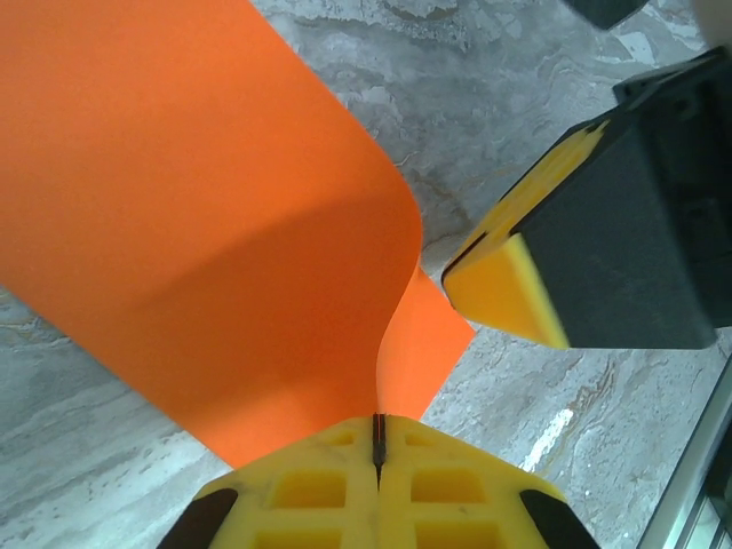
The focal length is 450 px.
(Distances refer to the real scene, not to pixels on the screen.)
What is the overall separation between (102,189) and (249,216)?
0.136ft

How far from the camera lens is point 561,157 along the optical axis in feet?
0.432

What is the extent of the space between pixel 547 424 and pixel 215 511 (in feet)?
0.594

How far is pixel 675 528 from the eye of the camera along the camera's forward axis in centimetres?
24.7

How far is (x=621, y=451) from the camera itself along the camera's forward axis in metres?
0.229

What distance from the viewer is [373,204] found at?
0.168 metres

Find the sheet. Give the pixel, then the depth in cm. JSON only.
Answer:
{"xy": [207, 206], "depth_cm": 13.7}

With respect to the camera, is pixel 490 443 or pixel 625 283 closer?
pixel 625 283

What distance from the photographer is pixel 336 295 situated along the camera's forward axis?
15.6 cm

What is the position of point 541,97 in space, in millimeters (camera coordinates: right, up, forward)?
(84, 87, 220)

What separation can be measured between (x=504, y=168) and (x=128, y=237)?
0.155 m

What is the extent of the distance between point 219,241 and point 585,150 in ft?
0.349

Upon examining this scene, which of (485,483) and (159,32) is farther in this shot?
(159,32)

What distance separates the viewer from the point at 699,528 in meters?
0.260

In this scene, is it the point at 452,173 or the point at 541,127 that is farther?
the point at 541,127

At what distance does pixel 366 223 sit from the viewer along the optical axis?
0.165m

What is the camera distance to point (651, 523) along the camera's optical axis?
0.237 m

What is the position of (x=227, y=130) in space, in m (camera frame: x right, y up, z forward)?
(-0.046, 0.046, 0.142)
